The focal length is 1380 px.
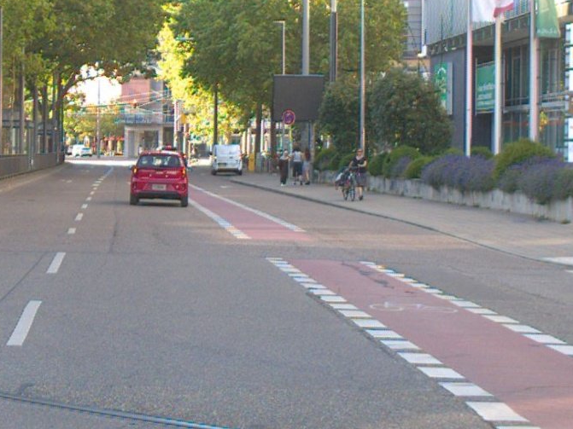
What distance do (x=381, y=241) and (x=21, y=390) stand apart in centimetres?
1637

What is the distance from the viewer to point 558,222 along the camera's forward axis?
98.8ft

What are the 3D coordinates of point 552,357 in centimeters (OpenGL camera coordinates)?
(201, -103, -1090)

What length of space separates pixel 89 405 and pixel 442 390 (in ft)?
7.61

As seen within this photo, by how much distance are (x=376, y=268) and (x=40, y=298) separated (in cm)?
650

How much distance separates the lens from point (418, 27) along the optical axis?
79856 mm

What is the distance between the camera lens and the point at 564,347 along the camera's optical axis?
1160 centimetres

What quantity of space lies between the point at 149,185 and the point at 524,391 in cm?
2810

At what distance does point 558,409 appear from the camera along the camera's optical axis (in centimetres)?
868

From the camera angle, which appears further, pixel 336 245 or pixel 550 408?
pixel 336 245

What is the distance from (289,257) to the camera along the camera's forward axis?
20.1 meters

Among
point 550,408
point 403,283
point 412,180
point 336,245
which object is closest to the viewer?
point 550,408

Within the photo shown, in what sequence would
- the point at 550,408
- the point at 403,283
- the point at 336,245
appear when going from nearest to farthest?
the point at 550,408 < the point at 403,283 < the point at 336,245

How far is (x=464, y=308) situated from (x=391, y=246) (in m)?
9.48

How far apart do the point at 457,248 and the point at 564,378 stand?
14.1 meters

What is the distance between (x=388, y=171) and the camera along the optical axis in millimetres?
50019

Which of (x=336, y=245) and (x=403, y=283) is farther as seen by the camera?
(x=336, y=245)

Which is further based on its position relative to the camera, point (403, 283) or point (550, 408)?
point (403, 283)

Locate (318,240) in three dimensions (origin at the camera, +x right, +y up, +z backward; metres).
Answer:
(0.53, -0.43, -24.30)

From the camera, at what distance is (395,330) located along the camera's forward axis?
1212 cm

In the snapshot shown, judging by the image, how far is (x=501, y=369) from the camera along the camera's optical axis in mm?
10097

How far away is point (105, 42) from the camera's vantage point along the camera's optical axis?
75.2m

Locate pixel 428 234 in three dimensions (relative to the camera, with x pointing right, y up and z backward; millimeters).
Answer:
(2727, -361, -27400)
